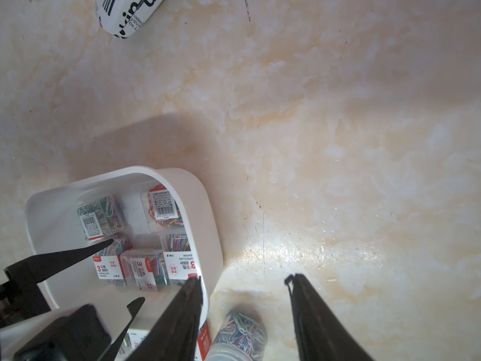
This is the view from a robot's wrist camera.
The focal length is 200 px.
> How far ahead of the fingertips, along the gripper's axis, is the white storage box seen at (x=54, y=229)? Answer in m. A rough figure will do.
About 0.16 m.
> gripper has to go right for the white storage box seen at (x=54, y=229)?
No.
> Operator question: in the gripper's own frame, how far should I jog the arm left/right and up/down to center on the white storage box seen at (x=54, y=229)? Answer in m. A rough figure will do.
Left: 0.27 m; down: 0.10 m.
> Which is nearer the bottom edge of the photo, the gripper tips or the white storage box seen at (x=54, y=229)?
The gripper tips.
